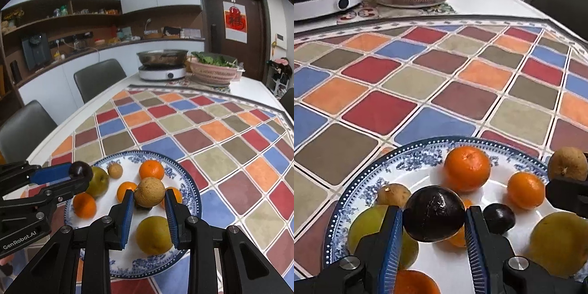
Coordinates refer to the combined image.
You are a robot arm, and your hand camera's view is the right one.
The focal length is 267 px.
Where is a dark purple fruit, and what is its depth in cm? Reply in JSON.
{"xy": [433, 214], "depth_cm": 11.0}
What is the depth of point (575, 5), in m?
0.622
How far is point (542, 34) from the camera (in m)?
0.544
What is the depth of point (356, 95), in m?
0.327
